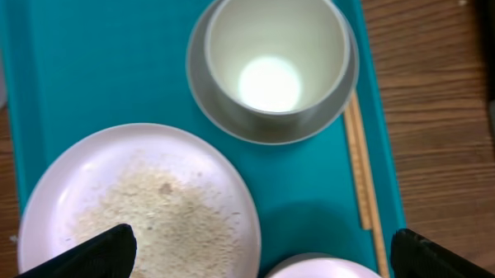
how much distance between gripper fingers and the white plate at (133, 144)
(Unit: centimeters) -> 17.2 cm
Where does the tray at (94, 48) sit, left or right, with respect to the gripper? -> Left
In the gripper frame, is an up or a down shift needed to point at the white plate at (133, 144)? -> Down
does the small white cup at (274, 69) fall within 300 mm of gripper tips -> Yes
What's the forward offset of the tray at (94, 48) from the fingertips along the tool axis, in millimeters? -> 179 mm
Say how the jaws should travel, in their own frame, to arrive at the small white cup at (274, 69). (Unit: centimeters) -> Right by 0.8 cm, up by 3.0 cm, forward by 16.1 cm
